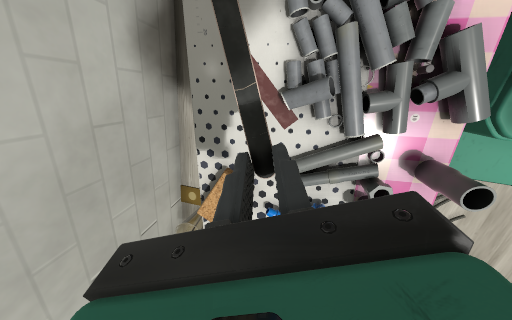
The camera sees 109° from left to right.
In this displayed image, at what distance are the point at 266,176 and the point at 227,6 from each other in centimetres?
13.2

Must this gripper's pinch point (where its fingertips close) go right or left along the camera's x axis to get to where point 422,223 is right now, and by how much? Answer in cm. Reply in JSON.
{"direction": "right", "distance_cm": 3.9}

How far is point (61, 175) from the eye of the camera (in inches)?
12.46

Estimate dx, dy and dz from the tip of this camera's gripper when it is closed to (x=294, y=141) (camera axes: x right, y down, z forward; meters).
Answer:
(0.058, -0.030, 0.154)

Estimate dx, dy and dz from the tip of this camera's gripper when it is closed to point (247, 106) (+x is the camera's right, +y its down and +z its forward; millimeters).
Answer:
(-12, -41, -6)

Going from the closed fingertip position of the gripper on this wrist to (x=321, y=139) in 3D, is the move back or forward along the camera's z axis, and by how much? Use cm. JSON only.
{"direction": "forward", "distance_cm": 14.5}

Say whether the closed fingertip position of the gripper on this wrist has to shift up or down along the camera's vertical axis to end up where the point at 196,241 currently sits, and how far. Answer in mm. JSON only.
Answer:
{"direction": "down", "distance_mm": 30}

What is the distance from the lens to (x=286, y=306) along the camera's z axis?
41 millimetres

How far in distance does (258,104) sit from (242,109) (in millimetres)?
13

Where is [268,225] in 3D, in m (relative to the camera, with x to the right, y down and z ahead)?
(0.004, 0.022, 0.062)

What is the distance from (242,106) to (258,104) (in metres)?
0.013

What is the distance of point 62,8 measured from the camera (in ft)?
0.924

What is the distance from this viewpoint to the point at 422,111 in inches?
10.32

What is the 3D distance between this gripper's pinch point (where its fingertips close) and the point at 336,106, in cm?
18.8

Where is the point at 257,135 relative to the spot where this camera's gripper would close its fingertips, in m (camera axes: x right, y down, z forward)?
(-0.004, -0.019, -0.003)

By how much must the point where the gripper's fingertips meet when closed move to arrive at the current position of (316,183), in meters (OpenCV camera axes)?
(0.093, 0.040, 0.149)

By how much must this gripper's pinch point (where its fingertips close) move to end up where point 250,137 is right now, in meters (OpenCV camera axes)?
(-0.010, -0.017, -0.002)

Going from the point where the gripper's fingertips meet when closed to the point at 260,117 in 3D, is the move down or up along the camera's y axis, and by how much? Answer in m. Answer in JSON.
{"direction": "up", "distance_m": 0.033}

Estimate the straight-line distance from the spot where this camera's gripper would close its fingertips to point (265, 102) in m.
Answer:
0.168

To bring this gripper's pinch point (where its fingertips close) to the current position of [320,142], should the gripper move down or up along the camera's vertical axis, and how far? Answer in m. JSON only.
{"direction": "up", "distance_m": 0.027}
